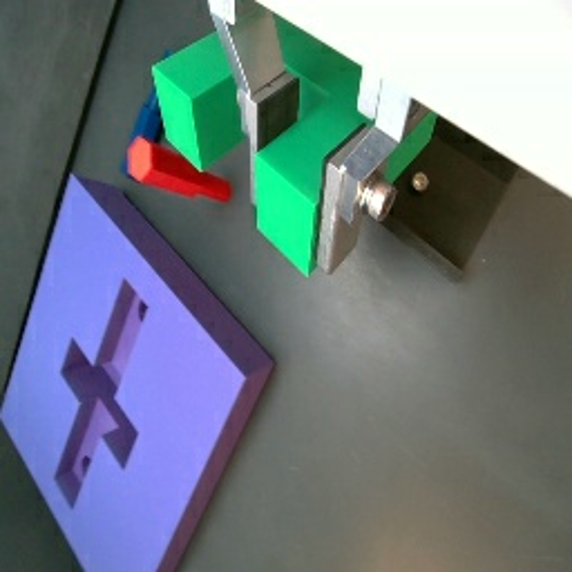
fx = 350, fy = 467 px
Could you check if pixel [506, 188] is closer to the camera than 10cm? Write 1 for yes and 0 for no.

0

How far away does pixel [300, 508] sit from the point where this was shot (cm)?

29.4cm

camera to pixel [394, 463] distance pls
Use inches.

10.3in

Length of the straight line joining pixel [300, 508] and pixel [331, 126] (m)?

0.240m

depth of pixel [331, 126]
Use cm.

14.9cm

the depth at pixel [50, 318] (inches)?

13.6in

